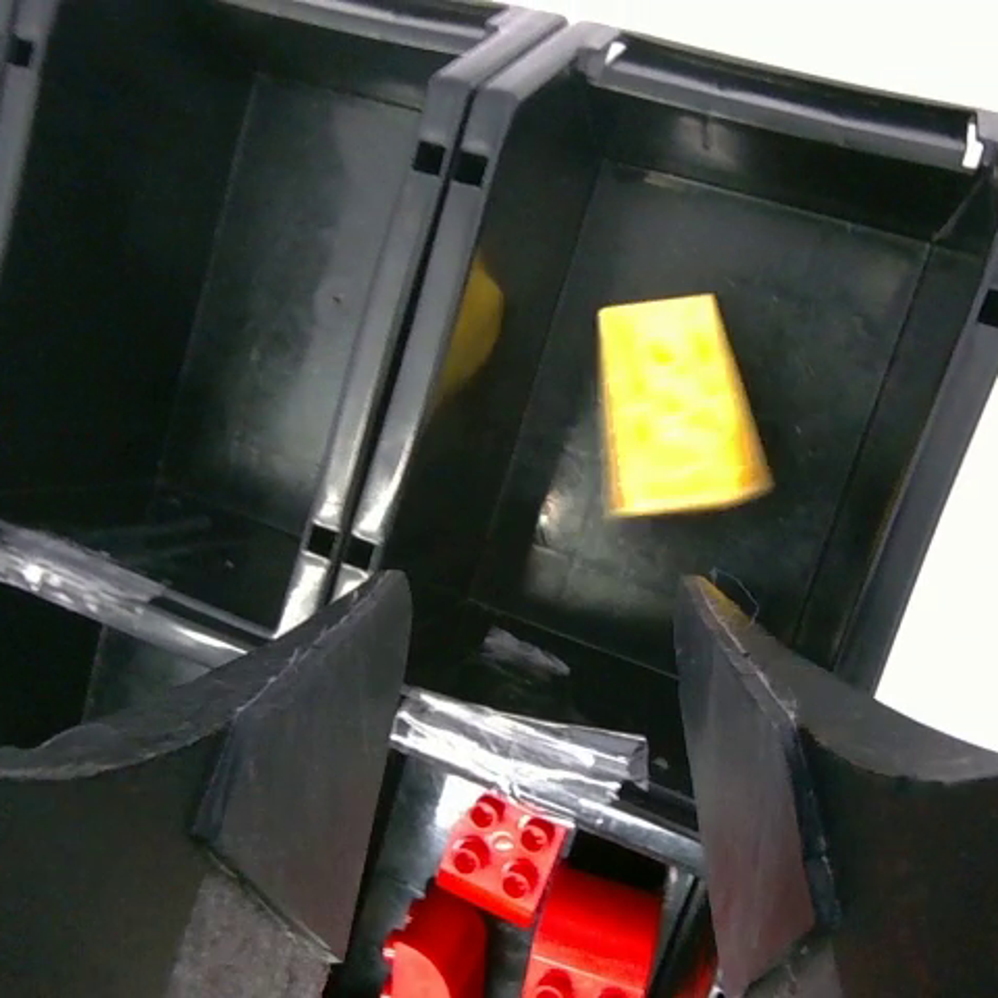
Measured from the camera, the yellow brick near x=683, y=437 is 212 mm away.
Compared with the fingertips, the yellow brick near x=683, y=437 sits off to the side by 35 mm to the right.
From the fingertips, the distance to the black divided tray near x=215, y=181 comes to 199 mm.
